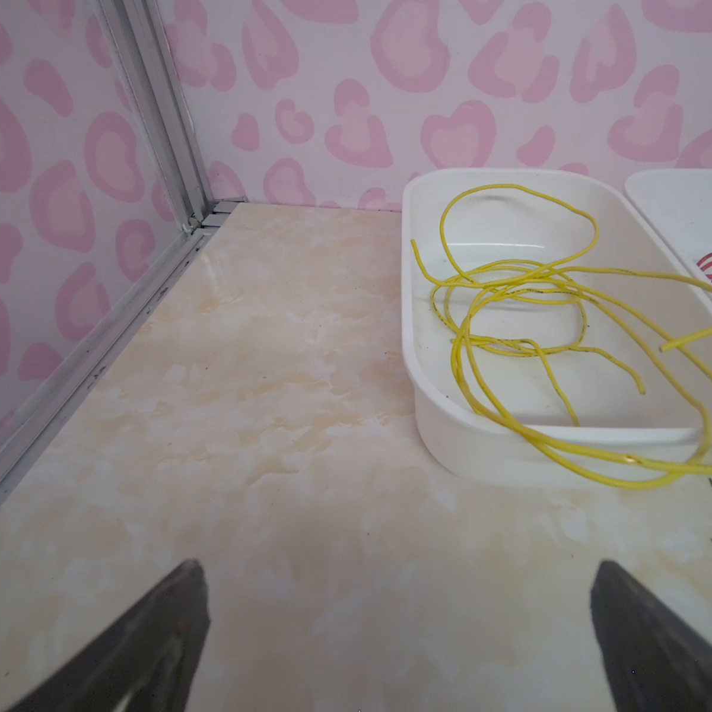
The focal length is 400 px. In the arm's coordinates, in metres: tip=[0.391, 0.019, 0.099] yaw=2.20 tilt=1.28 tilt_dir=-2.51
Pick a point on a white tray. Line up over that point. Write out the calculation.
White tray: at (502, 223)
Spot straight below the gripper: (387, 676)
Gap right in the picture ≈ 0.097 m
Gap up in the picture ≈ 0.287 m
Picture right, in the arm's axes = (cos(yaw), sin(yaw)) = (cos(2.20), sin(2.20)) = (-0.589, 0.808)
Picture up, in the arm's axes = (-sin(yaw), cos(yaw)) = (-0.808, -0.589)
Move = gap right × picture right + gap up × picture up = 0.097 × (-0.589, 0.808) + 0.287 × (-0.808, -0.589) = (-0.289, -0.091) m
Goal = tip + move = (0.391, 0.019) + (-0.289, -0.091) = (0.102, -0.072) m
Length of the move = √((-0.289)² + (-0.091)²) = 0.303 m
Lined up before the move (within 0.02 m)? 0.303 ≥ 0.02, so no
